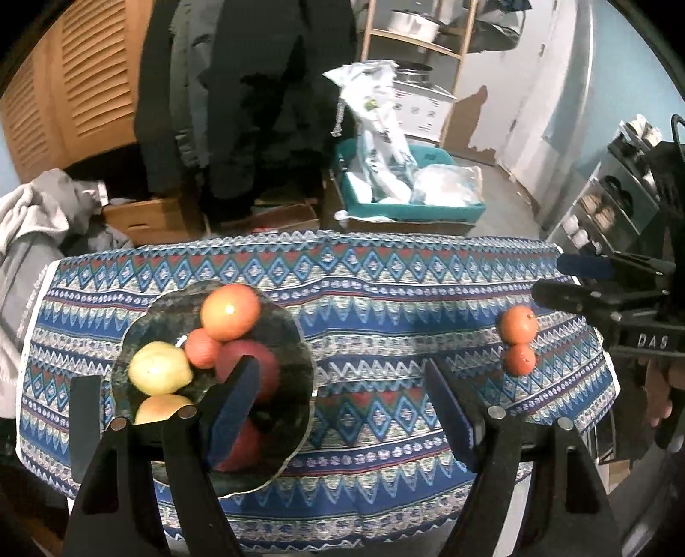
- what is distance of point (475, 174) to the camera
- 0.496 metres
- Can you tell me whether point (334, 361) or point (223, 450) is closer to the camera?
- point (223, 450)
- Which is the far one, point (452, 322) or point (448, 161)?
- point (448, 161)
